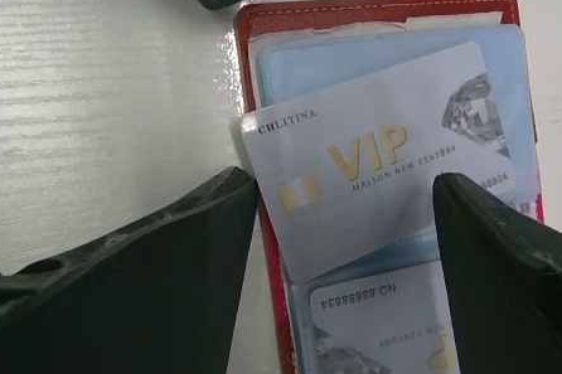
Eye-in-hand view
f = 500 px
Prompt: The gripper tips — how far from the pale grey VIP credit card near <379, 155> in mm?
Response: 17

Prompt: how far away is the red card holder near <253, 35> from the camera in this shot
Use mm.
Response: 153

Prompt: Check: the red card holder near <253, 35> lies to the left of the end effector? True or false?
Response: true

